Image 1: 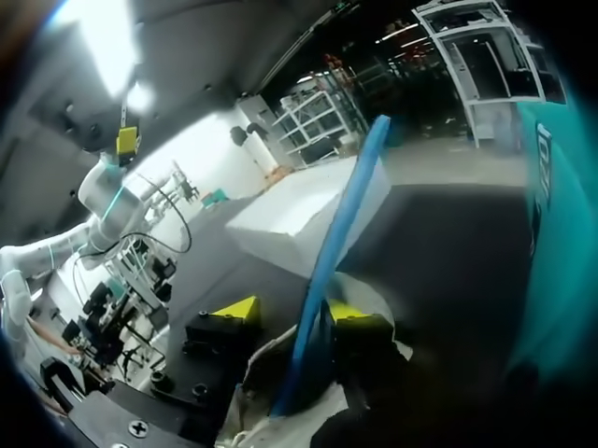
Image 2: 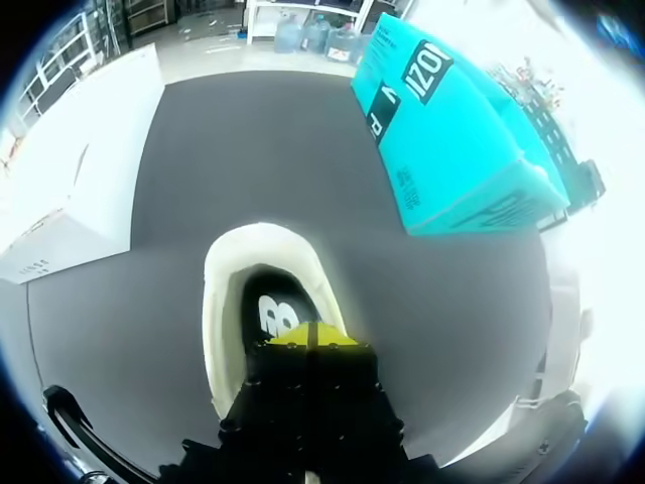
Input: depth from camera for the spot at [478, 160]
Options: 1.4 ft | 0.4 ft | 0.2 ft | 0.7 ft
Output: 0.4 ft
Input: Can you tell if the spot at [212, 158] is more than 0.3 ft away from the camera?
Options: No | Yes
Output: Yes
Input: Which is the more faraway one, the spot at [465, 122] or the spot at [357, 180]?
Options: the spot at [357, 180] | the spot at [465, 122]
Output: the spot at [357, 180]
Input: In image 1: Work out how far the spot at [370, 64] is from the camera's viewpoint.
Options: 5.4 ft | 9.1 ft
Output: 9.1 ft
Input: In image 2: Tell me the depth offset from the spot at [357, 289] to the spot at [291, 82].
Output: 0.2 ft
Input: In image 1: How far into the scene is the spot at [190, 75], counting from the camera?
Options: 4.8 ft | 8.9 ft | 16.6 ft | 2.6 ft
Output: 8.9 ft
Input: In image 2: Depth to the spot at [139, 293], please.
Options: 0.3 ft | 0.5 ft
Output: 0.5 ft
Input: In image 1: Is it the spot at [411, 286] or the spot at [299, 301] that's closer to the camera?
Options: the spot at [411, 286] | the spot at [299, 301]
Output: the spot at [411, 286]
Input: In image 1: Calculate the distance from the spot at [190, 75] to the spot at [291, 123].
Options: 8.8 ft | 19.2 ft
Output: 8.8 ft
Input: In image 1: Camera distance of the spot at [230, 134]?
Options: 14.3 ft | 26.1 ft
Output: 14.3 ft
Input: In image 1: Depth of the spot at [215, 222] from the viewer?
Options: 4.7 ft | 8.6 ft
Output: 4.7 ft
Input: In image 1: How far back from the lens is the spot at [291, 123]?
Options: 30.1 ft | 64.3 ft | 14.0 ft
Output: 14.0 ft
